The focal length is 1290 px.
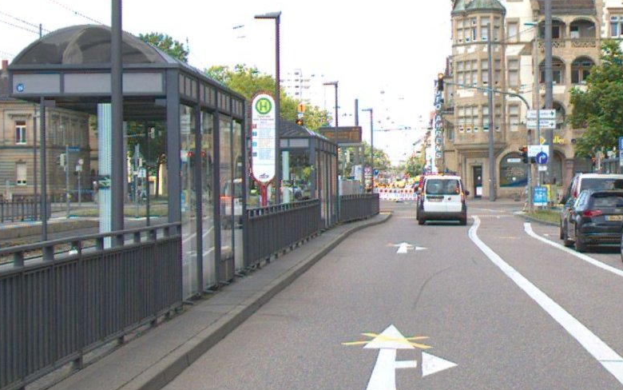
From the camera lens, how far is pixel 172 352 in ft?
36.0

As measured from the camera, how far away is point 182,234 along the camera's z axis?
1413 centimetres

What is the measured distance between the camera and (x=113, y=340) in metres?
10.8

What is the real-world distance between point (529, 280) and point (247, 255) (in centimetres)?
446

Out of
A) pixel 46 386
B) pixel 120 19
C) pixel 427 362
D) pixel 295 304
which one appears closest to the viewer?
pixel 46 386

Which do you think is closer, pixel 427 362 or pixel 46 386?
pixel 46 386

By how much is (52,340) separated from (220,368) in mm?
1979

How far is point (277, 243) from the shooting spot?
23727 millimetres

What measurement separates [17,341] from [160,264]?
4667mm

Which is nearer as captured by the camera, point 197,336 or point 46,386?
point 46,386

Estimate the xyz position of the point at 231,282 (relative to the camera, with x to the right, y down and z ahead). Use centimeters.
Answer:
(-111, 116, 1831)

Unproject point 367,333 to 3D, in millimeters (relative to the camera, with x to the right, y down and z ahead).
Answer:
(579, 1352, 13217)

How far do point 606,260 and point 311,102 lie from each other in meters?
39.4

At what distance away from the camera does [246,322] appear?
1438cm

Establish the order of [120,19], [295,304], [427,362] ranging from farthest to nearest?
[295,304] > [120,19] > [427,362]

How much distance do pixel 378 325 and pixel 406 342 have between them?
1547 mm

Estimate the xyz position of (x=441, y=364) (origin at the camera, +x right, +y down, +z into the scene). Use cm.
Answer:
(110, 137, 1090)

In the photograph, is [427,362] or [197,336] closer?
[427,362]

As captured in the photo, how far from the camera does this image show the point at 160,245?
13.0 m

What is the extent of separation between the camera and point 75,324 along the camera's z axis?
382 inches

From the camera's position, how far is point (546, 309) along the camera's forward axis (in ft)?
51.2

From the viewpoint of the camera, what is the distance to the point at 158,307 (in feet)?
42.1

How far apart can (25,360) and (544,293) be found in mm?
10680
